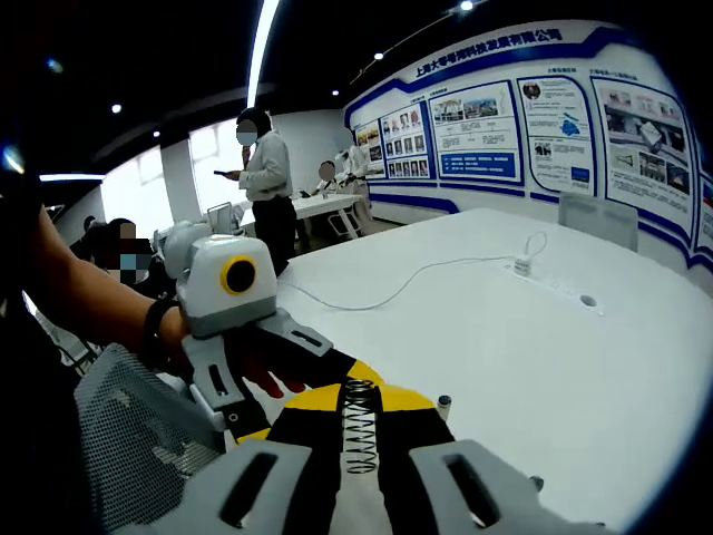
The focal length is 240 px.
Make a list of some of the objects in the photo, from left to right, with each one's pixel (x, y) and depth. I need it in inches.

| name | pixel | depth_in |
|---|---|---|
| gray mesh chair | [220, 216] | 94.9 |
| white table | [312, 206] | 80.6 |
| small metal cylinder | [445, 401] | 6.2 |

